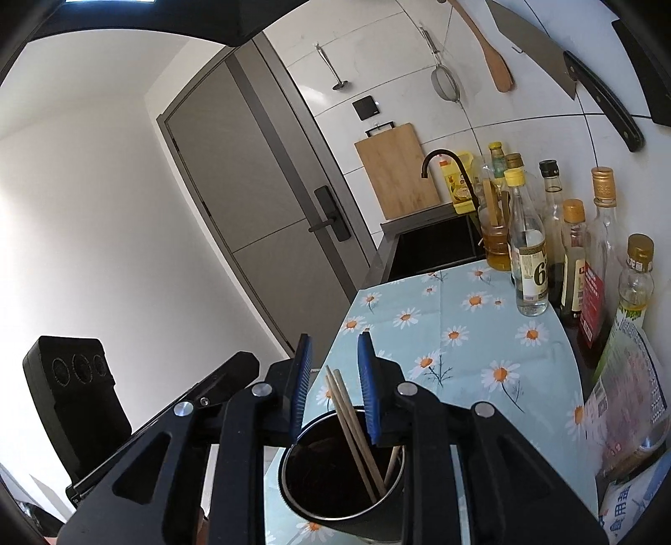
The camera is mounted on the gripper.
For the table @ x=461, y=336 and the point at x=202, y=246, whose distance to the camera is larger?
the point at x=202, y=246
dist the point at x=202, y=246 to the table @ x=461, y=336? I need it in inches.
59.4in
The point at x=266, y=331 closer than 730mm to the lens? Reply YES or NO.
NO
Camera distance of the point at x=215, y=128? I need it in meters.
1.132m
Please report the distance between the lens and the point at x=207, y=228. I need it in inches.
57.9in
